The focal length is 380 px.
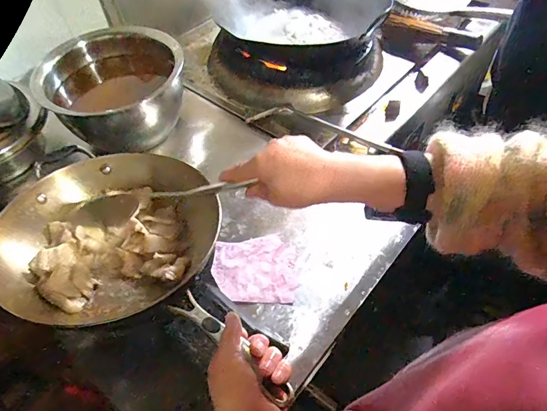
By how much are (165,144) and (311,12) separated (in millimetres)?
621

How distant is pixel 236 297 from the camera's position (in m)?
0.667

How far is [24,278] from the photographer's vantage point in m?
0.560

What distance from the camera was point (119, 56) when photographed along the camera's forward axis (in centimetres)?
89.6

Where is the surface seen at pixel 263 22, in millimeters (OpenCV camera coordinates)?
(-31, -558, 1184)

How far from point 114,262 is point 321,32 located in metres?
0.909

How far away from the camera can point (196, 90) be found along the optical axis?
1.057m

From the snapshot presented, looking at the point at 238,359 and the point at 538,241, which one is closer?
the point at 538,241

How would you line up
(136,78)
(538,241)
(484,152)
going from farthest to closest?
(136,78), (484,152), (538,241)

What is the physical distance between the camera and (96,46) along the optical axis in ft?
2.844

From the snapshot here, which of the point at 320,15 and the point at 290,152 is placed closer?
the point at 290,152

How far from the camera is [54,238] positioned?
627mm

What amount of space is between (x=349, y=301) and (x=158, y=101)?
0.603 meters

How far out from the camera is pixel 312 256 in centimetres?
72.3

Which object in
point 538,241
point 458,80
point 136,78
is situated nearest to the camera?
point 538,241

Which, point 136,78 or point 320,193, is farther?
point 136,78

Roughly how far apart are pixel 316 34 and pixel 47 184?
2.849ft

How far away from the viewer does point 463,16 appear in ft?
3.751

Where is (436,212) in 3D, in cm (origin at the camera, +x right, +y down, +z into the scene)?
(15.8, 0.7, 36.5)

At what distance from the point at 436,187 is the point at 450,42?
0.961m

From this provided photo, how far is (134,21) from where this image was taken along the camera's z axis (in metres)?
1.136

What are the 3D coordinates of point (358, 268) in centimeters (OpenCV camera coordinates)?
(15.7, 11.6, 70.0)
